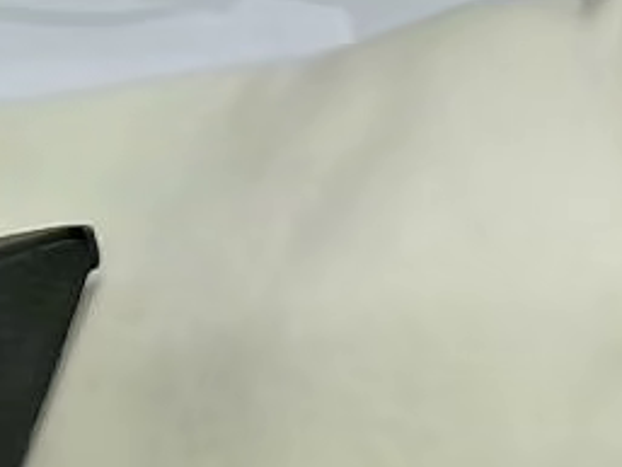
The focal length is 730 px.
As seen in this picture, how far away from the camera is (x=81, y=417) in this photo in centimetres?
9.5

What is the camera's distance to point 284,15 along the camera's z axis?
15.5 centimetres

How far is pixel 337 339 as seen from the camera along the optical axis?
0.314 ft

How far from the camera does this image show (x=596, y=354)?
0.090m

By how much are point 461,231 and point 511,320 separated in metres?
0.016

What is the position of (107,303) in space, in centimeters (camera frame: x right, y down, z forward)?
(-2.6, 0.9, 10.4)

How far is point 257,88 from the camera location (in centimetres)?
13.6

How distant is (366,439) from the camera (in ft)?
0.282

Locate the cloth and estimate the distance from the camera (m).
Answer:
(410, 308), 0.096 m

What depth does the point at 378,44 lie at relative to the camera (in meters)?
0.143

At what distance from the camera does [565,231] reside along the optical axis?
0.335ft

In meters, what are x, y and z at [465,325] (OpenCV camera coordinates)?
(0.020, 0.012, 0.094)
